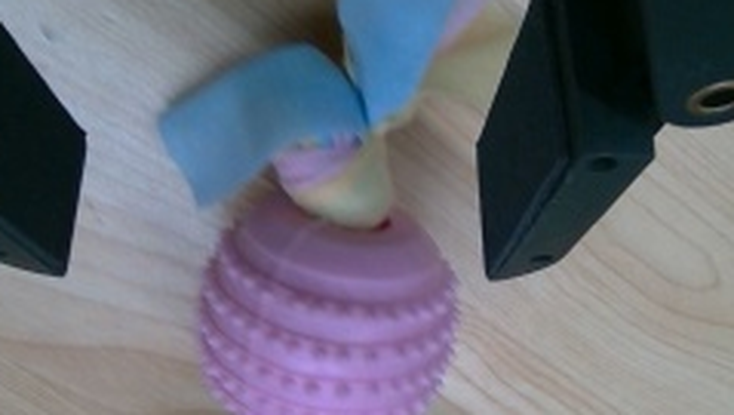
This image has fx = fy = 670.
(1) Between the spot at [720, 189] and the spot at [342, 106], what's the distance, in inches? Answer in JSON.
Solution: {"value_in": 4.3}
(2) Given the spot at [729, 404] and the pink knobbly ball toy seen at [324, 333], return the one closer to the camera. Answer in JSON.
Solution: {"value": "pink knobbly ball toy seen at [324, 333]"}
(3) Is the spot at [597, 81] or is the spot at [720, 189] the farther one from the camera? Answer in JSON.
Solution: {"value": "spot at [720, 189]"}
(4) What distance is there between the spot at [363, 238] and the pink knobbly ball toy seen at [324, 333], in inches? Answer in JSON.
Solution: {"value_in": 0.8}
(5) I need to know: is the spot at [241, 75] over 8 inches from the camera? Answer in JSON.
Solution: {"value": false}
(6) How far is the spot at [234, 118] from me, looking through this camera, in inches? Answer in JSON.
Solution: {"value_in": 5.4}
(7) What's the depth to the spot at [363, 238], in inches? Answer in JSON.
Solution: {"value_in": 5.1}
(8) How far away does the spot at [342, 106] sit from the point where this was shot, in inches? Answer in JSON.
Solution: {"value_in": 5.1}
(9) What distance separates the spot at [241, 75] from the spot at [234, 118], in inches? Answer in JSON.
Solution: {"value_in": 0.3}
